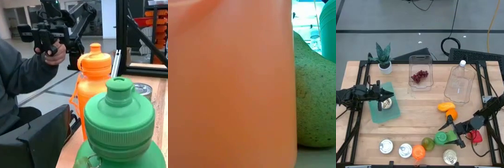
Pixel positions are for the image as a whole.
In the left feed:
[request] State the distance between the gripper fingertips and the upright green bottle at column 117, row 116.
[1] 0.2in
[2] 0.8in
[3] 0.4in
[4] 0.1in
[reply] [2]
